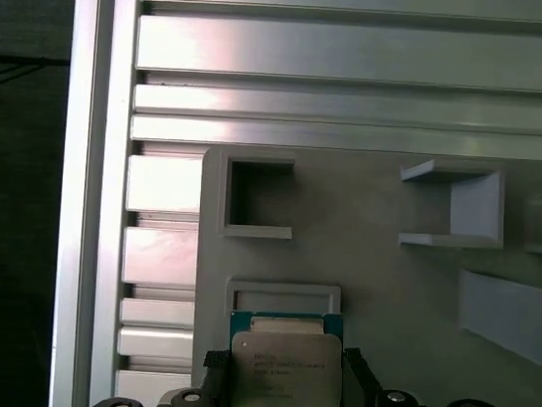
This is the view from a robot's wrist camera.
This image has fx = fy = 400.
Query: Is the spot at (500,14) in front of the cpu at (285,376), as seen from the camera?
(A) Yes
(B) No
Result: (B)
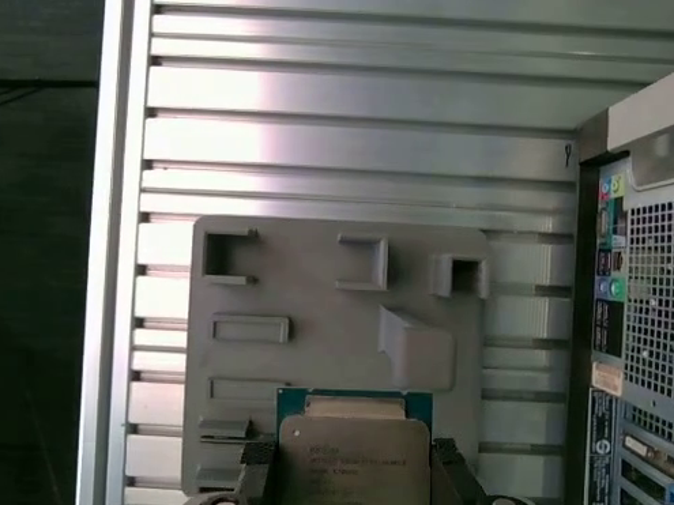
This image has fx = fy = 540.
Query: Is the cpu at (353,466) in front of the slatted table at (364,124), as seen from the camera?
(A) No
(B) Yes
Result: (B)
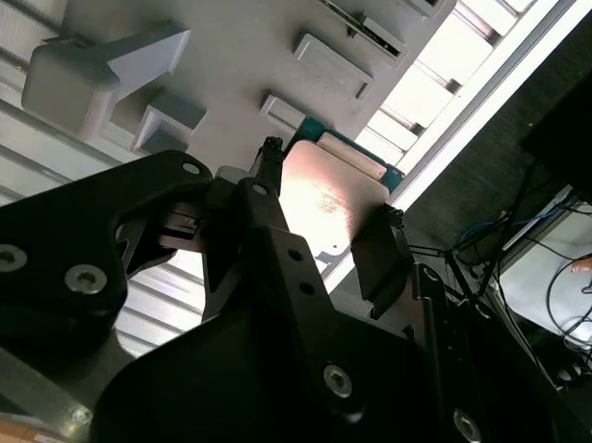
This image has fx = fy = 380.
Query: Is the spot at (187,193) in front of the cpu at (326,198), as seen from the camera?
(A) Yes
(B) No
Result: (A)
